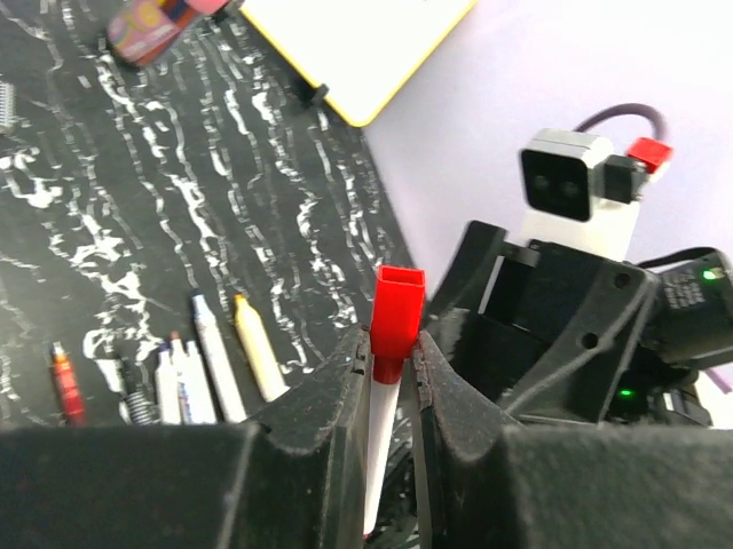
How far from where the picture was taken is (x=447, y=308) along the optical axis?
9.81 inches

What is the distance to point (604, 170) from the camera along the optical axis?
243mm

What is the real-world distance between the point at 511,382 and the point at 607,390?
0.047 m

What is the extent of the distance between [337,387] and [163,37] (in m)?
0.437

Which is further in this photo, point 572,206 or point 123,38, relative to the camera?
point 123,38

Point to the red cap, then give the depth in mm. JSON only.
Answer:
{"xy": [396, 307], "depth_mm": 131}

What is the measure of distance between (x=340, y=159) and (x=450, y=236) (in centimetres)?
22.1

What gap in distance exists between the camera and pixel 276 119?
2.027 feet

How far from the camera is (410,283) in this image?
5.32 inches

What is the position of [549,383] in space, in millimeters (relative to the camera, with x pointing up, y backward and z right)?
(-47, -205, 78)

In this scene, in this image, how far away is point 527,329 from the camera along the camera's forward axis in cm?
25.6

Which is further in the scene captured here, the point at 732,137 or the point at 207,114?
the point at 732,137

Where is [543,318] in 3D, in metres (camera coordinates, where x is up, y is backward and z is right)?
(-0.023, -0.252, 0.092)

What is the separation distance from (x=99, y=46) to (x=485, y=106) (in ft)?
1.694

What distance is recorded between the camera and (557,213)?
266 millimetres

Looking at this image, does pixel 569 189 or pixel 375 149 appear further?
pixel 375 149

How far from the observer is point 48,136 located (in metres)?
0.377

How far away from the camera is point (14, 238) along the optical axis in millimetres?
336
